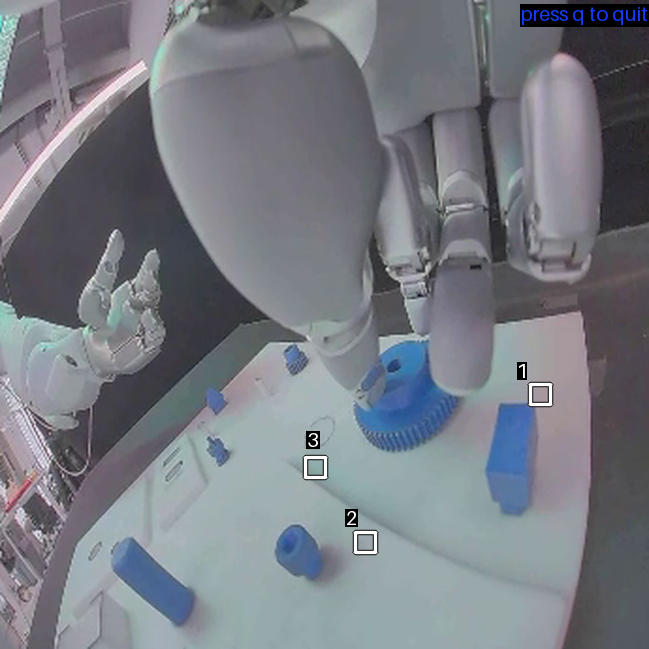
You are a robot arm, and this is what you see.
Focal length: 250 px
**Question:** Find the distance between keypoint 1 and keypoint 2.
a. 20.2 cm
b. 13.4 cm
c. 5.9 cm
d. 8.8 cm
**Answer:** d

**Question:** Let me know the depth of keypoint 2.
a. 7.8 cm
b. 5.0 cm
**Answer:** a

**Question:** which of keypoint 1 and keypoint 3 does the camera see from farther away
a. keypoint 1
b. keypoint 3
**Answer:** b

